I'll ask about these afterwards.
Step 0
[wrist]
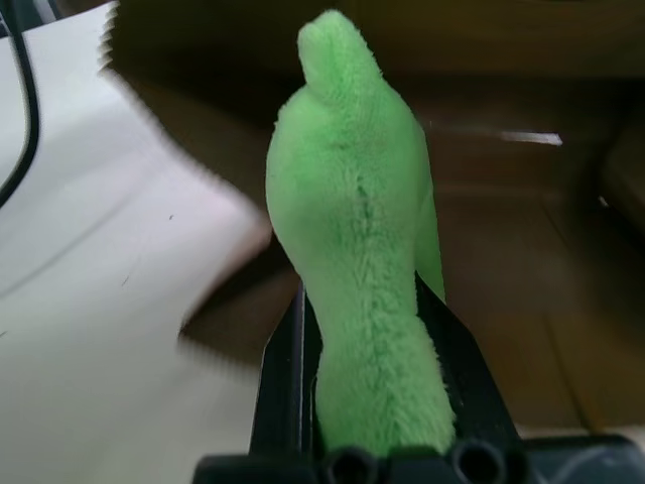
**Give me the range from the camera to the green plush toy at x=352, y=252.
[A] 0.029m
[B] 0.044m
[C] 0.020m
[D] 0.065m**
[D] 0.065m

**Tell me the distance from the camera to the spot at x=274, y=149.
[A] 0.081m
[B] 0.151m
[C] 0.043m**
[A] 0.081m

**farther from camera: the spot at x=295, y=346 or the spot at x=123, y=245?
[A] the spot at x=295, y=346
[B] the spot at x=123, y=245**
[B] the spot at x=123, y=245

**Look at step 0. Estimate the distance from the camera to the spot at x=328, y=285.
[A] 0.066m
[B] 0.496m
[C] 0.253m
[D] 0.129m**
[A] 0.066m

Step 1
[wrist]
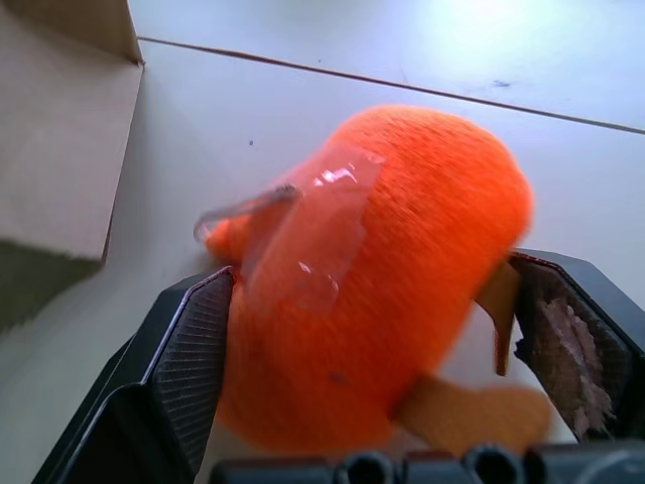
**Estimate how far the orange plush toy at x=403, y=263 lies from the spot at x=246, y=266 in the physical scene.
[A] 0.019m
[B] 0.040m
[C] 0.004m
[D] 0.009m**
[B] 0.040m

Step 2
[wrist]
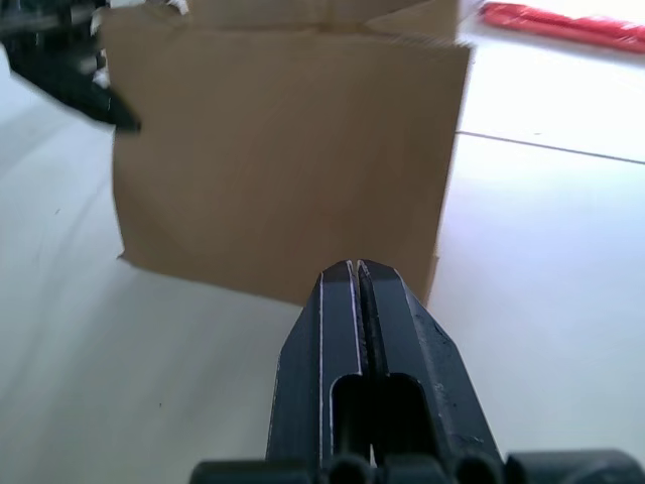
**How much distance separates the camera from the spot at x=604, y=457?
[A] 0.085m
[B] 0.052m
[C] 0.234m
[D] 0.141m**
[B] 0.052m

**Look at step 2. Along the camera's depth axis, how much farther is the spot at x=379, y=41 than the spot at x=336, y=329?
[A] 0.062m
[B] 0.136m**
[A] 0.062m

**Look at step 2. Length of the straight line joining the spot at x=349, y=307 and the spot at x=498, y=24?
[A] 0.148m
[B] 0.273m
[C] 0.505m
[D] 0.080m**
[C] 0.505m

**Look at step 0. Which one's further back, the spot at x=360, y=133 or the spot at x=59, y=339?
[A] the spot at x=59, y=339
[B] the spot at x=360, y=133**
[A] the spot at x=59, y=339

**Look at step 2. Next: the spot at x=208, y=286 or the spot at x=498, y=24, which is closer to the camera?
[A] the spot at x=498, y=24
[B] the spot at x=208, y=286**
[B] the spot at x=208, y=286

